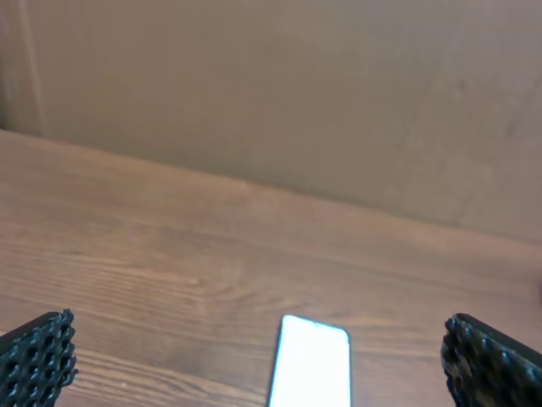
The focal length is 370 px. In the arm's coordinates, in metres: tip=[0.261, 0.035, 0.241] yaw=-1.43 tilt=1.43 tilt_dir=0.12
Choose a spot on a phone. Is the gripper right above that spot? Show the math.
Phone: at (312, 362)
Spot straight below the gripper: below the picture
Gap right in the picture ≈ 0.106 m
Gap up in the picture ≈ 0.152 m
Picture right, in the arm's axes = (cos(yaw), sin(yaw)) = (cos(-1.43), sin(-1.43)) = (0.140, -0.990)
Picture up, in the arm's axes = (-sin(yaw), cos(yaw)) = (0.990, 0.140)
Move = gap right × picture right + gap up × picture up = 0.106 × (0.140, -0.990) + 0.152 × (0.990, 0.140) = (0.165, -0.084) m
Goal = tip + move = (0.261, 0.035) + (0.165, -0.084) = (0.426, -0.049) m
Distance to move = √(0.165² + (-0.084)²) = 0.185 m
Lined up (within 0.02 m)? 0.185 ≥ 0.02, so no
